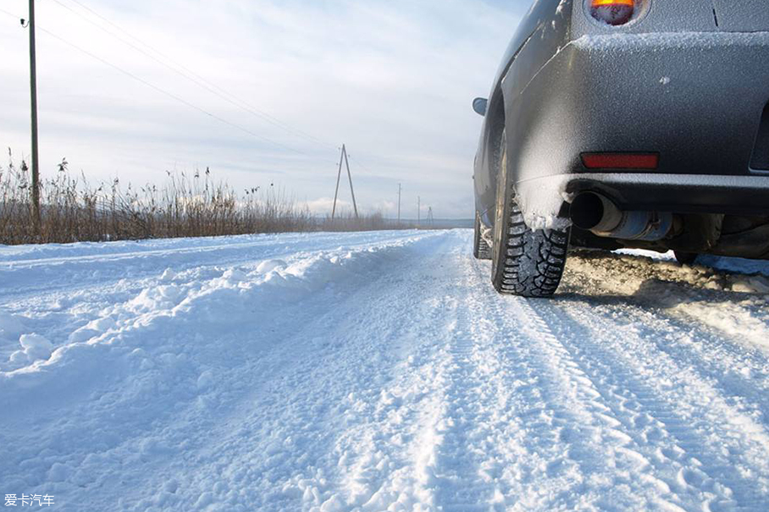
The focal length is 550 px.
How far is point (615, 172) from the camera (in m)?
1.143
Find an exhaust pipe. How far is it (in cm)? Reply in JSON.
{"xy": [617, 219], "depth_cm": 135.4}
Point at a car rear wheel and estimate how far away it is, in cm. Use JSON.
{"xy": [523, 245], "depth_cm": 150.5}
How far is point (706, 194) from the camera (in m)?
1.105
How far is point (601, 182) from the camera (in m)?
1.155
